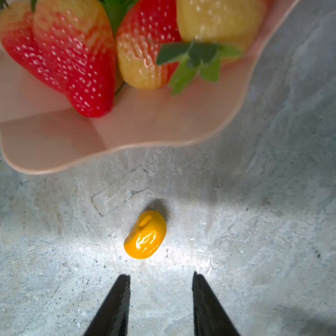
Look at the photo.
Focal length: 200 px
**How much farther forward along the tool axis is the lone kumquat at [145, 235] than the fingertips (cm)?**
5.1 centimetres

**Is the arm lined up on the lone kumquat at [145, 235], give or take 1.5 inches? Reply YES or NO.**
YES

